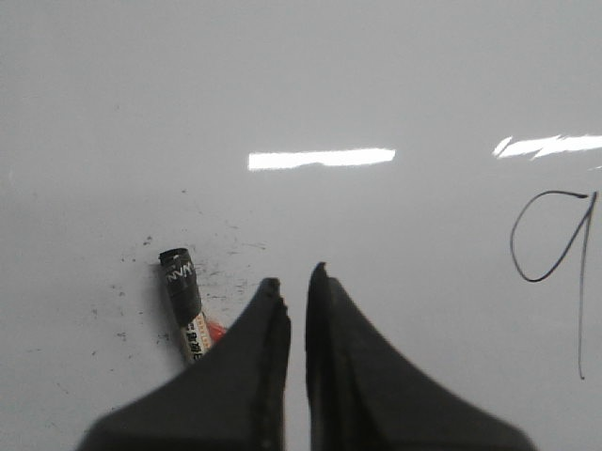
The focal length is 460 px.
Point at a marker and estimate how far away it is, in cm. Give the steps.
Pixel: (176, 262)
Opposite edges: (172, 308), (200, 301)
Apparent size = sqrt((200 - 172)**2 + (308 - 301)**2) = 29 px
Real size ~ 1.8 cm
Depth = focal length * real size / apparent size = 460 * 1.8 / 29 = 28.6 cm
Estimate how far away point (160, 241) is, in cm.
32.3
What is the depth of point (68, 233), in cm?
31.2
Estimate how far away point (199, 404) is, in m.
0.06
